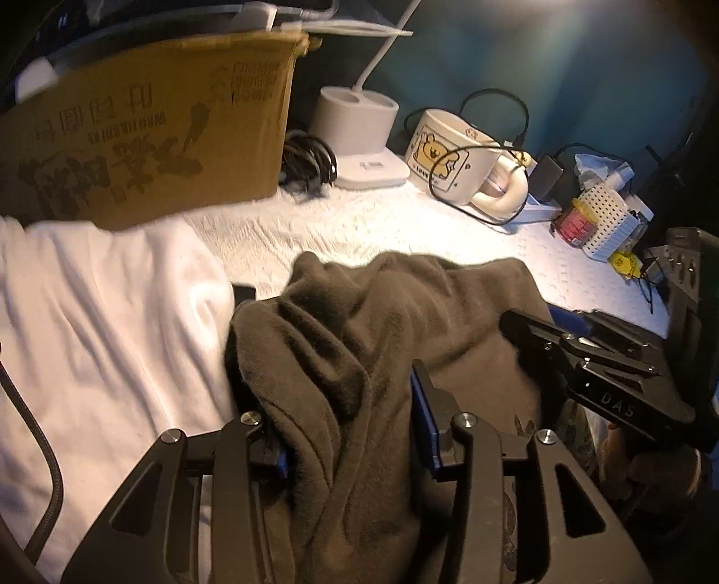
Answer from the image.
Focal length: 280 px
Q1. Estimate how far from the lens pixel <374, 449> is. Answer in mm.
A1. 90

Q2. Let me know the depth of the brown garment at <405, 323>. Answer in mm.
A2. 121

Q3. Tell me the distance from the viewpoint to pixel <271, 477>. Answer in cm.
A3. 6.5

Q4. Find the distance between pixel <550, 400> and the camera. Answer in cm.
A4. 13.5

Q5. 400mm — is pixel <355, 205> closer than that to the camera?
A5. yes

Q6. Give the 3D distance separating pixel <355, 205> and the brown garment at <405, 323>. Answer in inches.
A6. 5.7

